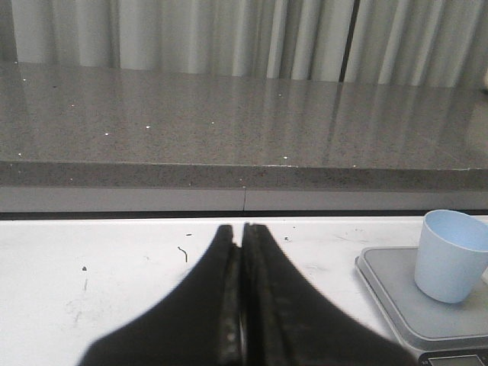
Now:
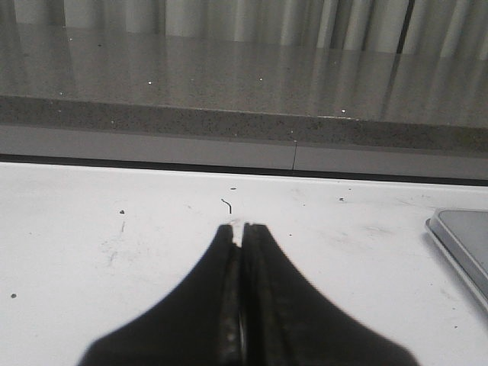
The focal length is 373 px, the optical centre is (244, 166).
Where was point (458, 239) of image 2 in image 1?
[378, 278]
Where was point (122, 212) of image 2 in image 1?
[84, 269]
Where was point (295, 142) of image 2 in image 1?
[244, 187]
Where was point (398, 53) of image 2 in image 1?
[340, 82]
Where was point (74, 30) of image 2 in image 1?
[27, 67]
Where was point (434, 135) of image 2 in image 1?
[363, 176]
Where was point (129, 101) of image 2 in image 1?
[87, 158]
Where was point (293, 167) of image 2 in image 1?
[243, 208]
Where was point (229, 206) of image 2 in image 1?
[185, 254]
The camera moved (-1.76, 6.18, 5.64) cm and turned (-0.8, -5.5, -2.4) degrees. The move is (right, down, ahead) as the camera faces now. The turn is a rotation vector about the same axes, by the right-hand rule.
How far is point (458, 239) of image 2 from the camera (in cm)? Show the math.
Same point in image 1: (378, 278)
Lens distortion: small
Corrected for the turn = (378, 278) rotated by (0.8, 5.5, 2.4) degrees = (414, 283)
Disparity in x = 414 - 458 = -44 px
Pixels from centre = 414 - 244 = 170 px
Depth = (focal length * move right - pixels from centre * move ahead) / disparity = (373 * (-1.76) - 170 * 5.64) / (-44) = (-656.48 - 958.8) / (-44) = -1615.28 / (-44) = 36.7 cm
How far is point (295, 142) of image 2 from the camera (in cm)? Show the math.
Same point in image 1: (244, 187)
Lens distortion: small
Corrected for the turn = (244, 187) rotated by (0.8, 5.5, 2.4) degrees = (279, 183)
Disparity in y = 183 - 142 = 41 px
Pixels from centre = 183 - 166 = 17 px
Depth = (focal length * move down - pixels from centre * move ahead) / disparity = (373 * 6.18 - 17 * 5.64) / 41 = (2305.14 - 95.88) / 41 = 2209.26 / 41 = 53.9 cm
